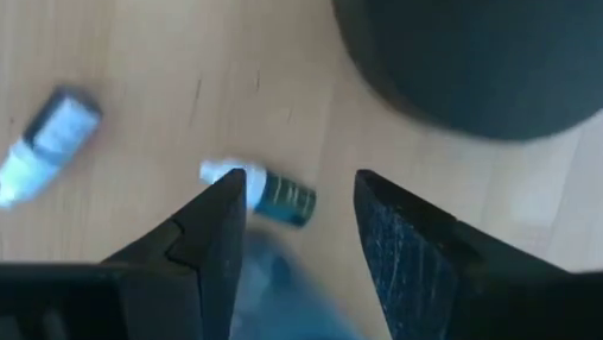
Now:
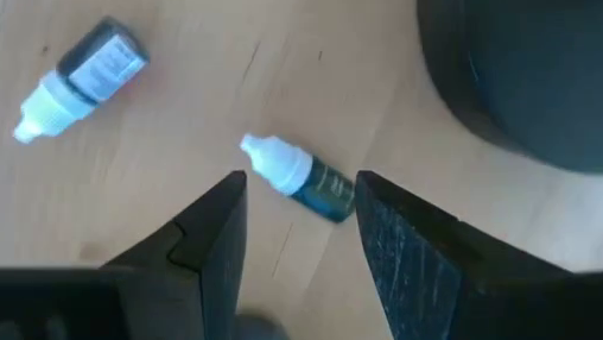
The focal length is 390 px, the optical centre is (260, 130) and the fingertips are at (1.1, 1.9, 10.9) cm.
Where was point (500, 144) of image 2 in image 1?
[442, 128]
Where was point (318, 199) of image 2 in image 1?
[277, 207]
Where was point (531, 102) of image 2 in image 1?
[452, 91]
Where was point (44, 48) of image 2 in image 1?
[10, 119]
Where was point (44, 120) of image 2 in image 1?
[19, 184]
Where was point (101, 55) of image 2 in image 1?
[58, 120]
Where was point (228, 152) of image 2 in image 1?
[189, 179]
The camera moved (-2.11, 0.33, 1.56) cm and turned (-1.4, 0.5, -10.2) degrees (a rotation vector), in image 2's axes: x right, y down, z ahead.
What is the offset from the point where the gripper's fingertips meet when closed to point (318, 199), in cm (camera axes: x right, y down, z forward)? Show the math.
Match in image 1: (277, 207)
Lens distortion: small
Corrected for the turn = (277, 207) rotated by (1.4, -0.5, 10.2) degrees = (261, 199)
Disparity in x = 261 - 318 = -57 px
Pixels from centre = 261 - 260 = 1 px
Depth = (focal length * move right - pixels from centre * move ahead) / disparity = (390 * (-2.11) - 1 * 1.56) / (-57) = (-822.9 - 1.56) / (-57) = -824.46 / (-57) = 14.5 cm
Right of the camera = (x - centre x) * depth / focal length = (318 - 260) * 14.5 / 390 = 2.2 cm
Down from the camera = (y - centre y) * depth / focal length = (199 - 130) * 14.5 / 390 = 2.6 cm
Offset = (right, down, depth) - fingertips = (2.2, 2.6, 14.5) - (1.1, 1.9, 10.9) = (1.1, 0.7, 3.6) cm
Between the fingers? no
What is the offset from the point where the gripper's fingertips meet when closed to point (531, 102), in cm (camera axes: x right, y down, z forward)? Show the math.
Match in image 1: (452, 91)
Lens distortion: small
Corrected for the turn = (452, 91) rotated by (1.4, -0.5, 10.2) degrees = (453, 116)
Disparity in x = 453 - 531 = -78 px
Pixels from centre = 453 - 260 = 193 px
Depth = (focal length * move right - pixels from centre * move ahead) / disparity = (390 * (-2.11) - 193 * 1.56) / (-78) = (-822.9 - 301.08) / (-78) = -1123.98 / (-78) = 14.4 cm
Right of the camera = (x - centre x) * depth / focal length = (531 - 260) * 14.4 / 390 = 10.0 cm
Down from the camera = (y - centre y) * depth / focal length = (102 - 130) * 14.4 / 390 = -1.0 cm
Offset = (right, down, depth) - fingertips = (10.0, -1.0, 14.4) - (1.1, 1.9, 10.9) = (8.9, -2.9, 3.5) cm
Between the fingers? no
